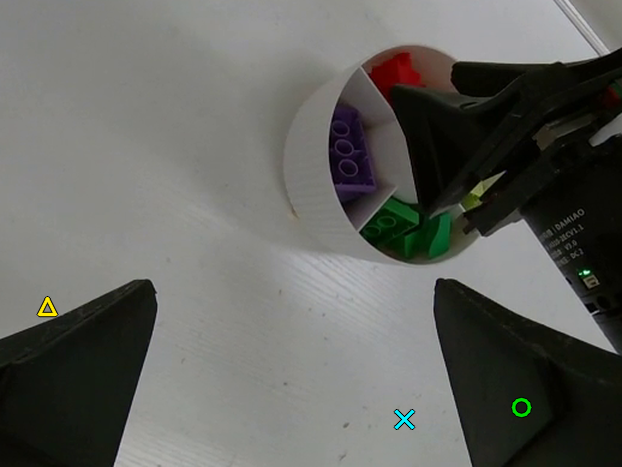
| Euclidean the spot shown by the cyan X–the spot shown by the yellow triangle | 30.8 centimeters |
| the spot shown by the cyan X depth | 42.3 centimeters |
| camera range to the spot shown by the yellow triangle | 30.0 centimeters |
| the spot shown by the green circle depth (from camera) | 8.9 centimeters |
